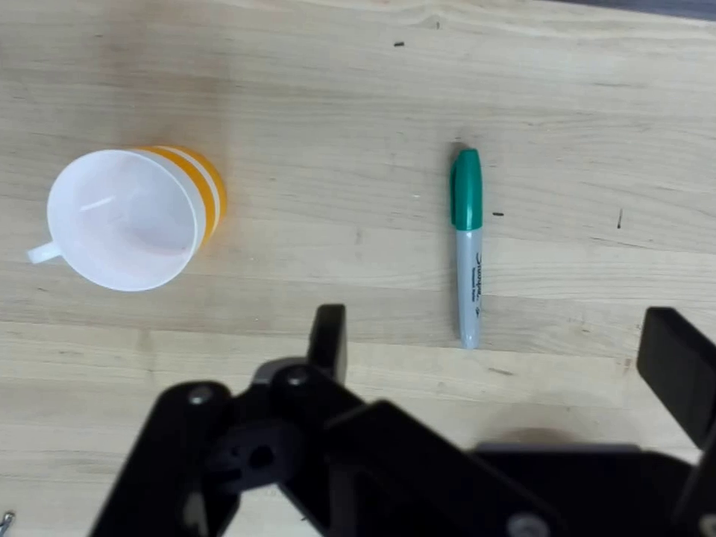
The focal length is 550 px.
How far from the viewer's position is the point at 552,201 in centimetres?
36.5

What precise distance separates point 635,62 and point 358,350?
10.50 inches

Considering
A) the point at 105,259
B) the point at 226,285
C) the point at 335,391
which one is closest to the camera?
the point at 335,391

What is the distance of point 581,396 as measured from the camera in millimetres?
409

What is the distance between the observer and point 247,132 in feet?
1.16

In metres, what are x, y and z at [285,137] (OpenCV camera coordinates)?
(-0.046, -0.084, 0.354)

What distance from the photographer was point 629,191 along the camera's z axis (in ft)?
1.19

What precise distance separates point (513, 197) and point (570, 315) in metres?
0.10

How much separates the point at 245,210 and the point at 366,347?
0.13m

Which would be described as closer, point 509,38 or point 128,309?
point 509,38

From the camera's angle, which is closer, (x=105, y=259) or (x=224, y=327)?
(x=105, y=259)

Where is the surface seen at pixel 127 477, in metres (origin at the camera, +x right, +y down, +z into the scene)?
(-0.036, 0.033, 0.088)

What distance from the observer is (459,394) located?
40.8cm

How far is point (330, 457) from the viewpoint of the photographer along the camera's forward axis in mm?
95

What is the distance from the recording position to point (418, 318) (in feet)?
1.28

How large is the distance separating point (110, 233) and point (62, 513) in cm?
24.5

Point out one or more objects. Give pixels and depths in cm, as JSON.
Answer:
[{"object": "marker", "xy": [468, 253], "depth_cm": 35.8}]

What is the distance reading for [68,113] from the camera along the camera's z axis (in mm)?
349
